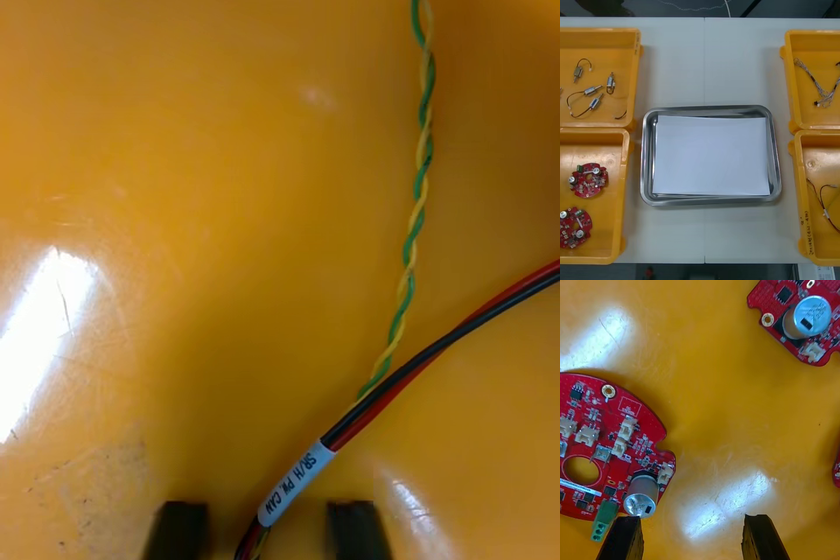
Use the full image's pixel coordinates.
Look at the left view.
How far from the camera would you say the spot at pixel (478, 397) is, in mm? 92 millimetres.
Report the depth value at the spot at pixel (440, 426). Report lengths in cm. 9.3 centimetres.
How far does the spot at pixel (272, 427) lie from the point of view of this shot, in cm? 9.3 centimetres.
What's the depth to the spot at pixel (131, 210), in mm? 81 millimetres.
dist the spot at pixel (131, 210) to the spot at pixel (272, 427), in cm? 5.0 centimetres.
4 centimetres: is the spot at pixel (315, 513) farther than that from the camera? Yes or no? Yes.
